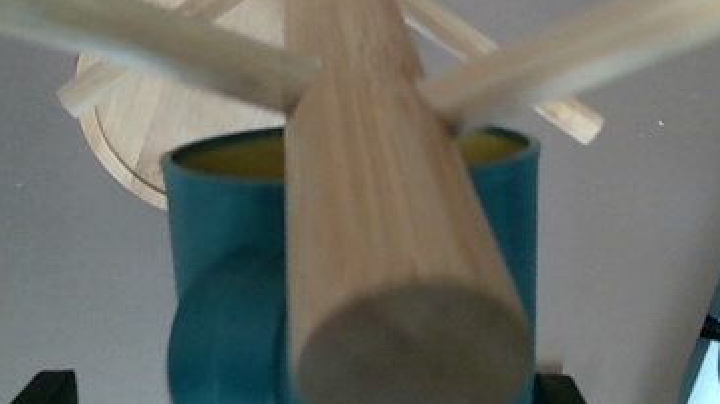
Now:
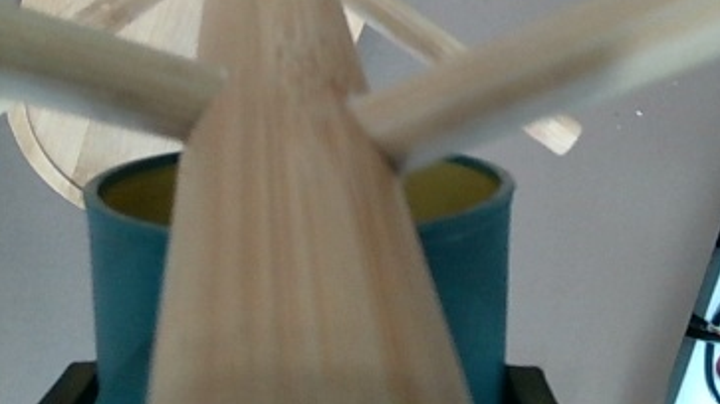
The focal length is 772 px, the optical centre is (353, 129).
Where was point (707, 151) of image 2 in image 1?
out of view
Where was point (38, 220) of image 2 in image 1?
[97, 207]
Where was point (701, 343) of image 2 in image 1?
[715, 343]
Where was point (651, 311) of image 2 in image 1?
[667, 311]
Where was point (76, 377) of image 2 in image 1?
on the gripper
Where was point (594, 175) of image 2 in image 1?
[615, 179]
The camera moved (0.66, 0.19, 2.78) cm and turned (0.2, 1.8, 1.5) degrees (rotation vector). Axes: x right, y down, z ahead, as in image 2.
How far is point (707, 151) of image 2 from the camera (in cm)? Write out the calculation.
Match in image 1: out of view, so can't triangulate
Depth by eye ≈ 40.2 cm
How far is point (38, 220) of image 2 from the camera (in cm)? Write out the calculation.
Match in image 1: (97, 207)
Lens distortion: small
With the camera's turn undone = (97, 207) rotated by (-0.2, -1.8, -1.5) degrees = (72, 218)
Shift in x = 72 - 38 = 34 px
Pixels from centre = 72 - 353 = -281 px
Depth = (focal length × move right - pixels from centre × move ahead) / shift = (772 × 0.66 - (-281) × 2.78) / 34 = (509.52 - (-781.18)) / 34 = 1290.7 / 34 = 38.0 cm
